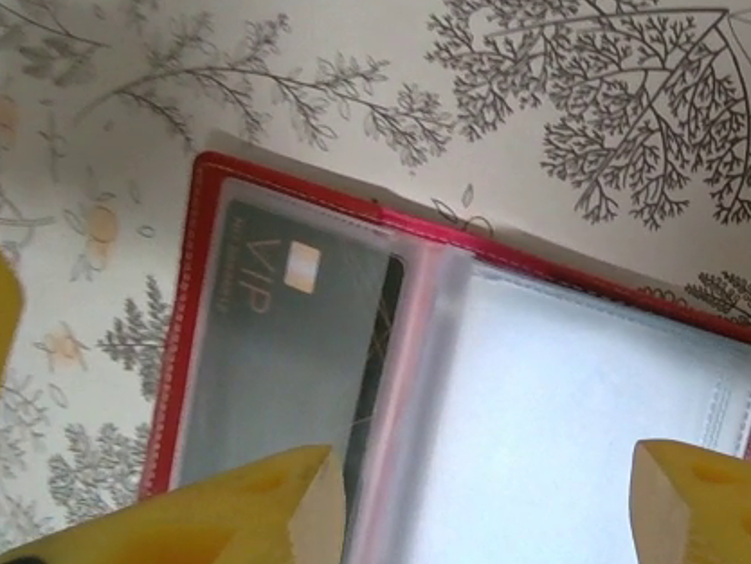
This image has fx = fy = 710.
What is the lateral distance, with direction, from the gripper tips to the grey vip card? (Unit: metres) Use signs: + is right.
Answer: -0.049
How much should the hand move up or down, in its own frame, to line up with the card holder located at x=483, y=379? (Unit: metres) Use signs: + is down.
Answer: 0.030
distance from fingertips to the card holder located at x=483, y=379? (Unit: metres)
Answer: 0.064
